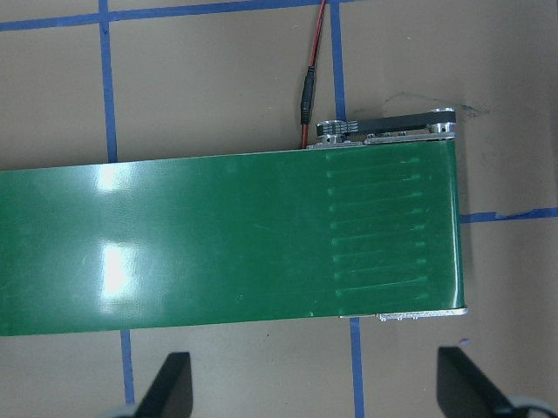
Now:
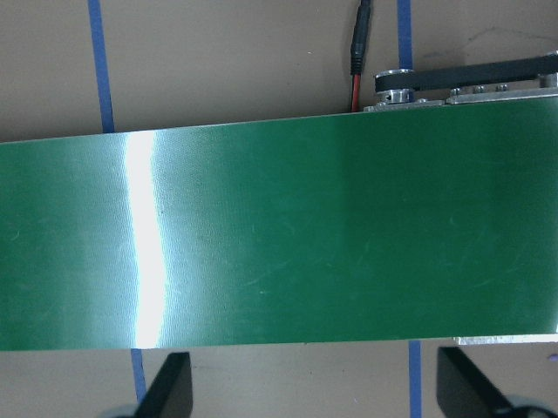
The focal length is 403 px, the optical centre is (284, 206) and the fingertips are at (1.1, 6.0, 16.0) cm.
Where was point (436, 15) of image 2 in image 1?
[362, 83]
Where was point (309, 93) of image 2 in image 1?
[270, 137]
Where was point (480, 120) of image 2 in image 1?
[387, 155]
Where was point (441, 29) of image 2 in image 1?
[366, 92]
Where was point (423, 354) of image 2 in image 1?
[362, 341]
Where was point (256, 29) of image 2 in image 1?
[231, 89]
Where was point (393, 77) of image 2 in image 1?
[329, 125]
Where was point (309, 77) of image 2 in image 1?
[269, 125]
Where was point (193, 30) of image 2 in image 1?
[183, 90]
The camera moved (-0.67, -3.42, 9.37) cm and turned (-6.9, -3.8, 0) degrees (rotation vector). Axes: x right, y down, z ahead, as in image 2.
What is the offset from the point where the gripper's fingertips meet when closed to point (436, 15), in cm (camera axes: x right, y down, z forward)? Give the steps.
In image 1: (362, 83)
Lens distortion: small
With the camera's turn undone = (362, 83) rotated by (6.9, 3.8, 0) degrees = (394, 25)
Parallax in x = 394 − 436 = -42 px
Pixels from centre = 394 − 284 = 110 px
Depth = (focal length × move right − pixels from centre × move ahead) / parallax = (403 × (-0.67) − 110 × 9.37) / (-42) = (-270.01 − 1030.7) / (-42) = -1300.71 / (-42) = 31.0 cm
Right of the camera = (x − centre x) × depth / focal length = (436 − 284) × 31.0 / 403 = 11.7 cm
Down from the camera = (y − centre y) × depth / focal length = (15 − 206) × 31.0 / 403 = -14.7 cm
From the fingertips = (right, down, depth) − fingertips = (11.7, -14.7, 31.0) − (1.1, 6.0, 16.0) = (10.6, -20.7, 15.0) cm
Between the fingers? no
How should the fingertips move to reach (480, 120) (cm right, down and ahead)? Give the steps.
In image 1: (387, 155)
Lens distortion: small
With the camera's turn undone = (387, 155) rotated by (6.9, 3.8, 0) degrees = (419, 103)
Parallax in x = 419 − 480 = -61 px
Pixels from centre = 419 − 284 = 135 px
Depth = (focal length × move right − pixels from centre × move ahead) / parallax = (403 × (-0.67) − 135 × 9.37) / (-61) = (-270.01 − 1264.95) / (-61) = -1534.96 / (-61) = 25.2 cm
Right of the camera = (x − centre x) × depth / focal length = (480 − 284) × 25.2 / 403 = 12.3 cm
Down from the camera = (y − centre y) × depth / focal length = (120 − 206) × 25.2 / 403 = -5.4 cm
From the fingertips = (right, down, depth) − fingertips = (12.3, -5.4, 25.2) − (1.1, 6.0, 16.0) = (11.2, -11.4, 9.2) cm
Between the fingers? no
